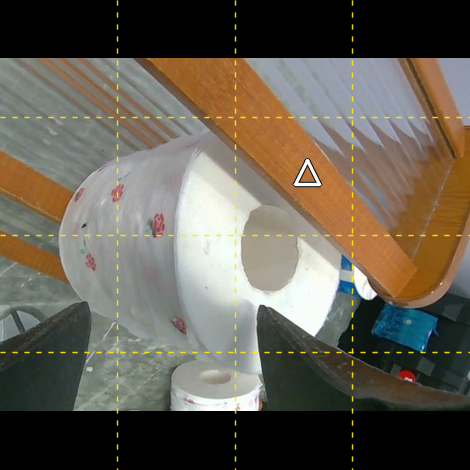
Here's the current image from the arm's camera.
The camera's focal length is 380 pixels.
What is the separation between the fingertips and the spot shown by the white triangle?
Roughly 2.9 inches.
